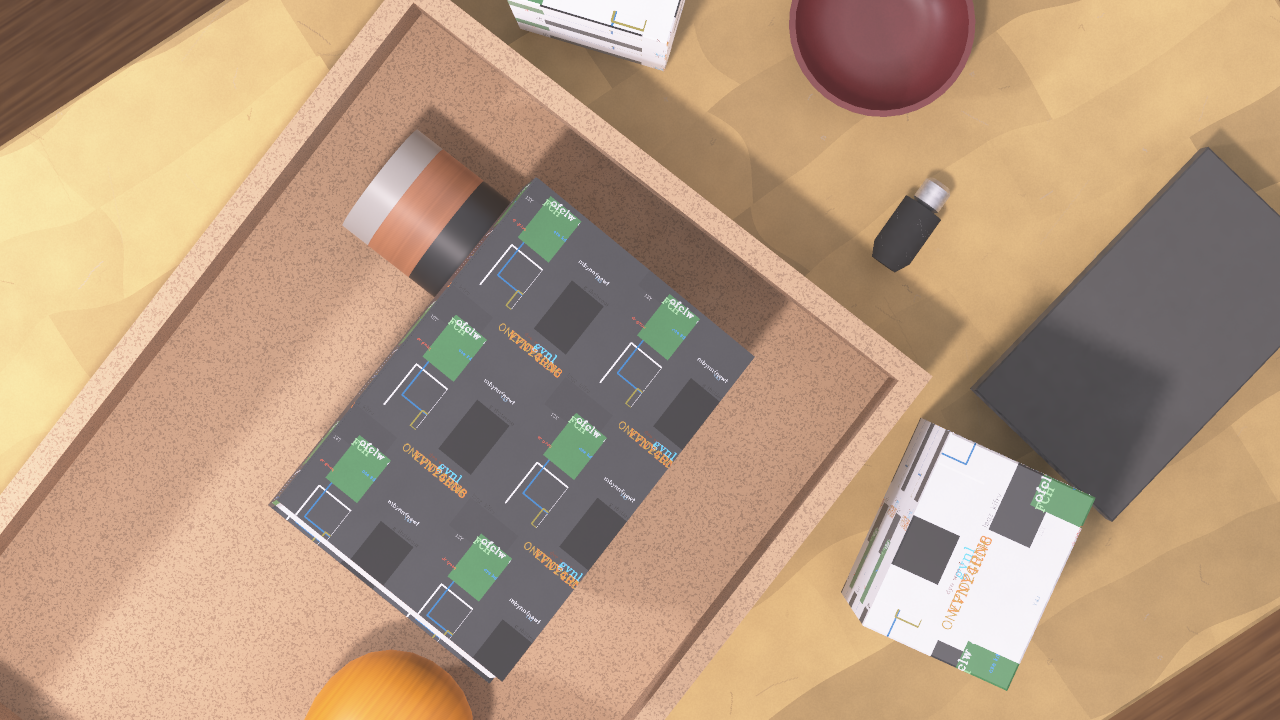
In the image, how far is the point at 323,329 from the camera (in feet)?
6.148

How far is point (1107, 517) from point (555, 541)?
0.269 m

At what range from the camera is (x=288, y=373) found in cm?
187.4

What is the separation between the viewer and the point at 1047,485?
1693 millimetres

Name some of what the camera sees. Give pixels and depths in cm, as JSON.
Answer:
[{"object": "book", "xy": [512, 431], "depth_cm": 176.7}, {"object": "box", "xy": [1147, 337], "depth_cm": 184.9}]

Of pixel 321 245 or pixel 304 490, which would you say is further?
pixel 321 245

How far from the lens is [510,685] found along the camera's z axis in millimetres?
1877

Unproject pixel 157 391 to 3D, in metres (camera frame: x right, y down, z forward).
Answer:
(-0.227, 0.015, 1.875)

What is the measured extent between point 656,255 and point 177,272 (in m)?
0.229

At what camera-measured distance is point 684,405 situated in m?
1.785

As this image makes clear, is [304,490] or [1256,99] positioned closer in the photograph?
[304,490]

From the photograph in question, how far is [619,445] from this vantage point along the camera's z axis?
5.829 feet

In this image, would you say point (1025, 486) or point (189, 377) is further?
point (189, 377)

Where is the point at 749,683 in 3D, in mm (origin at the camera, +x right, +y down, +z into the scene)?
(52, 153, 1880)

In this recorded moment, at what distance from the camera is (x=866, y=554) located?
1.833 m

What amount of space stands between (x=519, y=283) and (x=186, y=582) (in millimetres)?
235

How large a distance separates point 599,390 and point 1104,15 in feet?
1.018

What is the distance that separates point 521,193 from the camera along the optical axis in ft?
5.865
